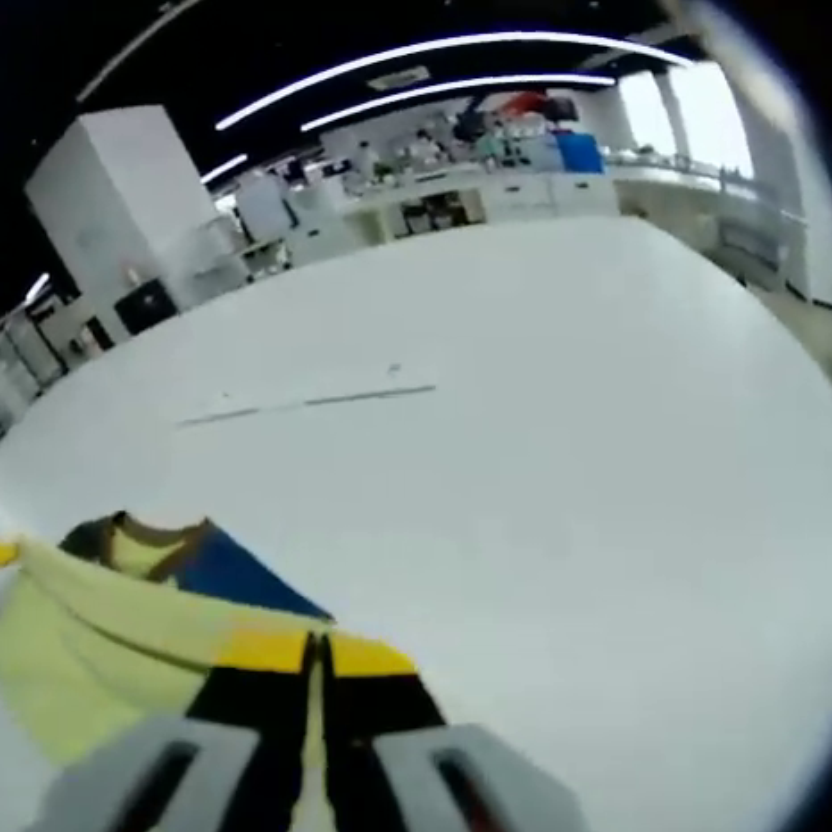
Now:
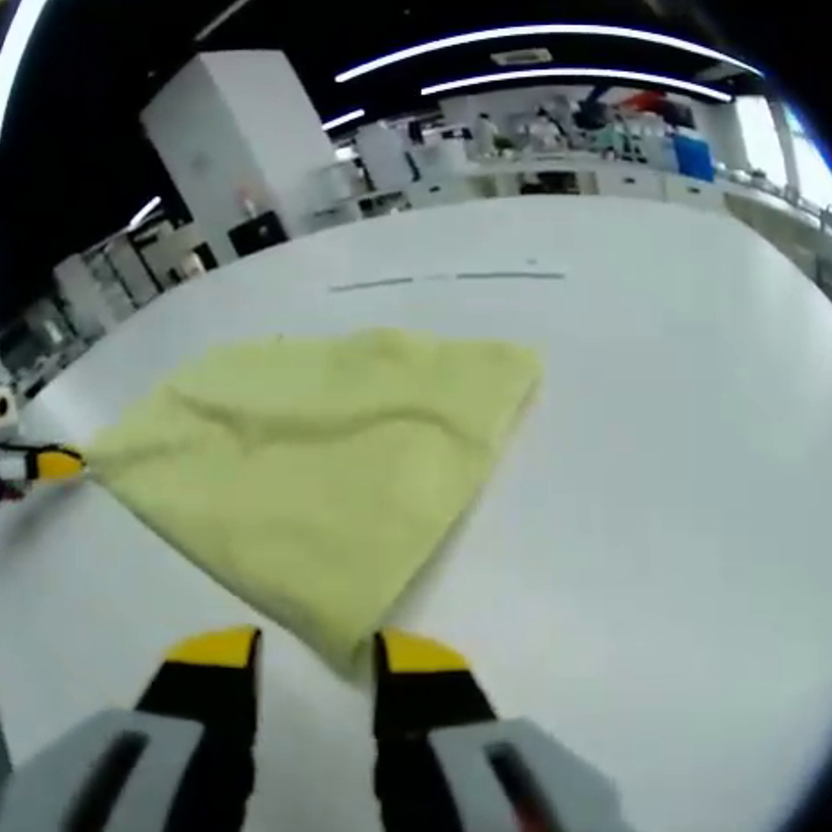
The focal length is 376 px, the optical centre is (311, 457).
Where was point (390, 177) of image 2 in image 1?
[268, 227]
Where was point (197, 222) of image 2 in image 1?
[85, 295]
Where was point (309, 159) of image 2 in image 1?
[189, 218]
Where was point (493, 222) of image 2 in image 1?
[362, 290]
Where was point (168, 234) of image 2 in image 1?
[61, 308]
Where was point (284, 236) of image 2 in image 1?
[170, 304]
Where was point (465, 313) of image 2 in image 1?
[307, 481]
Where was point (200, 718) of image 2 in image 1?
on the gripper
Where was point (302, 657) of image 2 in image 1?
out of view
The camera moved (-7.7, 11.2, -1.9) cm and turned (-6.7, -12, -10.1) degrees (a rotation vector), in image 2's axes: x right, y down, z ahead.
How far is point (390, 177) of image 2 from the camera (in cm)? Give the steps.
Match in image 1: (268, 227)
Lens distortion: too large to triangulate
Estimated depth ≈ 186.4 cm
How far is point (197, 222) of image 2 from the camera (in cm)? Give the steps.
Match in image 1: (85, 295)
Lens distortion: too large to triangulate
Estimated depth ≈ 274.3 cm
